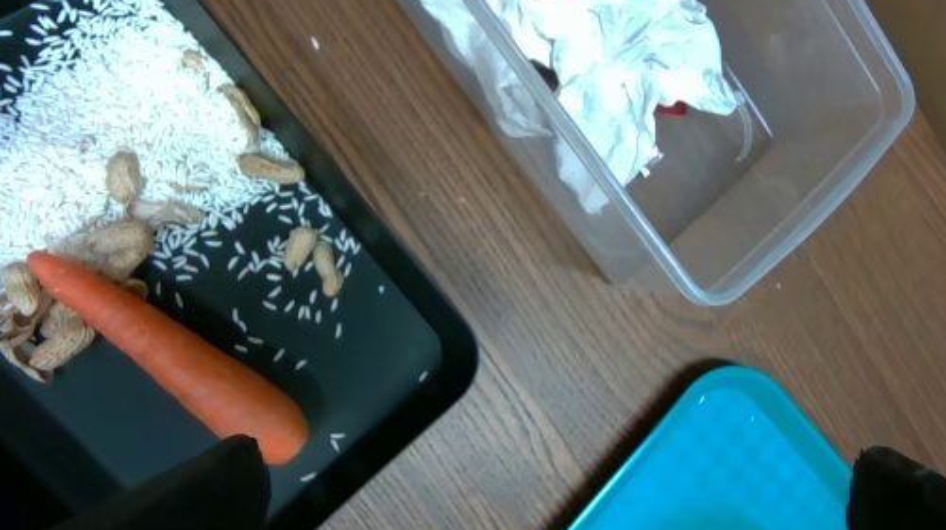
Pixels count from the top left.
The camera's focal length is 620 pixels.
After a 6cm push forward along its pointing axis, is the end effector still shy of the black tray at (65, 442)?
Yes
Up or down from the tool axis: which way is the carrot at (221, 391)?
Down
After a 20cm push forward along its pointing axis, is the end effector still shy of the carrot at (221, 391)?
No
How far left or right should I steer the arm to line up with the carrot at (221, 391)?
14.6cm to the left
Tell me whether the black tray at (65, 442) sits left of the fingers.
Yes
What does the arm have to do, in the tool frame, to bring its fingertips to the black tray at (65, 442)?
21.5cm to the left, 11.7cm down, 13.0cm forward
